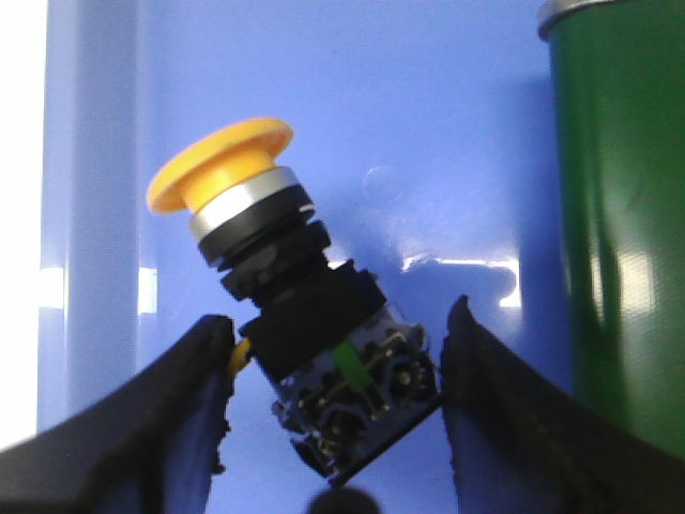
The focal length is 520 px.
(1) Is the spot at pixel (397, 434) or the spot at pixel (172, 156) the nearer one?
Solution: spot at pixel (397, 434)
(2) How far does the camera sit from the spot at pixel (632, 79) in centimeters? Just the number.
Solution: 13.0
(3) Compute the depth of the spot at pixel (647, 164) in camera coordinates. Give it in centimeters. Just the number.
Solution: 12.8
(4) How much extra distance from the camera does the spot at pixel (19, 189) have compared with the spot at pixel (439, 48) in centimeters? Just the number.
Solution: 3.5
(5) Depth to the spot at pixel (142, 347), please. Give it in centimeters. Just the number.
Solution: 22.6
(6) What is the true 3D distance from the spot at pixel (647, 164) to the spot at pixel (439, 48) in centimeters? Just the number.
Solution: 10.7
